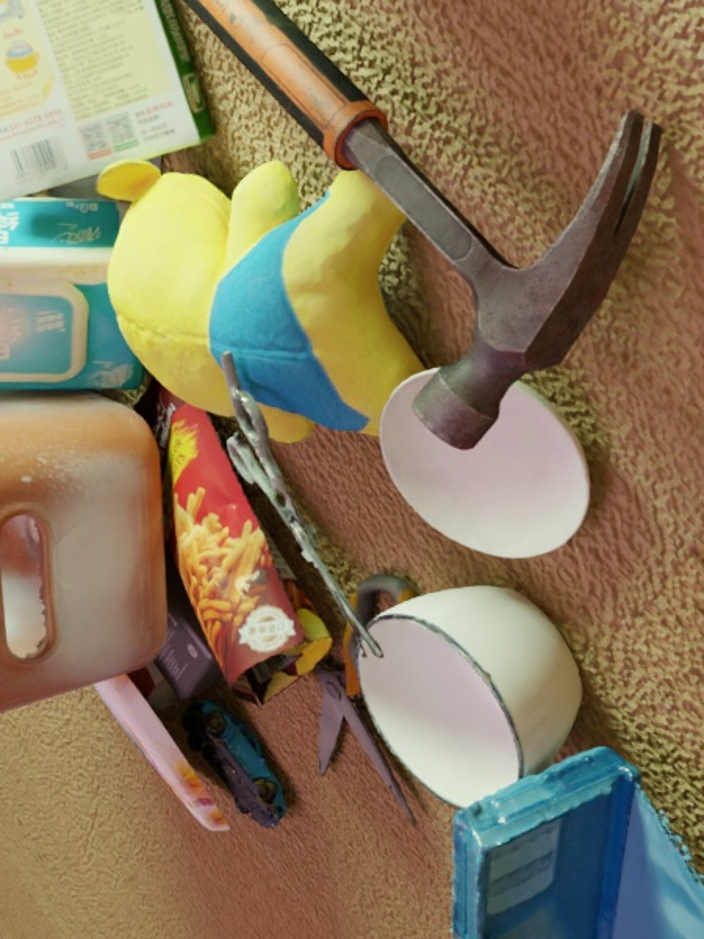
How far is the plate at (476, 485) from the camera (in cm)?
66.0
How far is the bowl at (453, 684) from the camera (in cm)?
72.7
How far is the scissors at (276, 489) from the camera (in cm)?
70.0
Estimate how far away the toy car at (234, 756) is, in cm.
103.3
